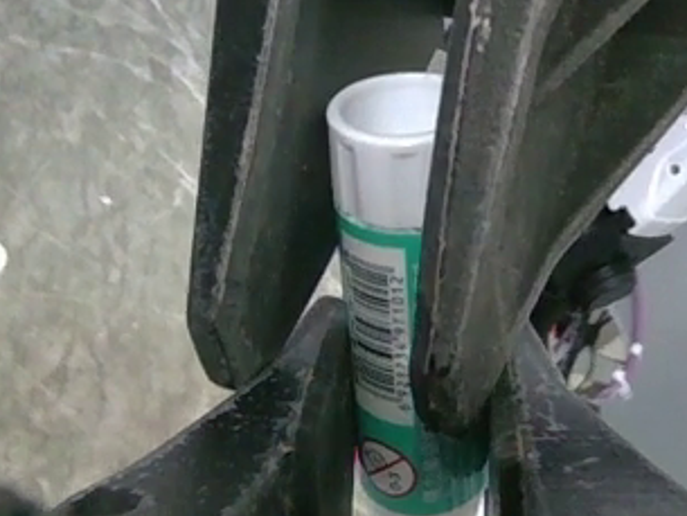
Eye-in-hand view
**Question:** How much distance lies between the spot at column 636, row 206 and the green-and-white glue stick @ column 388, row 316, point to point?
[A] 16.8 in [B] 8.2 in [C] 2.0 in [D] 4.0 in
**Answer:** A

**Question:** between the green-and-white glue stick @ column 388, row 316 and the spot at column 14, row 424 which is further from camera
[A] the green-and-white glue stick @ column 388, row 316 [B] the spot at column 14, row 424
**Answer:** B

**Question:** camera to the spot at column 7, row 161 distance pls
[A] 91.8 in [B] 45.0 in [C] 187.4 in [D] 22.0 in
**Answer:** D

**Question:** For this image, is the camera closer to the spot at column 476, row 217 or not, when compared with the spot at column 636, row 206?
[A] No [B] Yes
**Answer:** B

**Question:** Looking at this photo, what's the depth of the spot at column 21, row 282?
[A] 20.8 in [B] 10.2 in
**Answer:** A

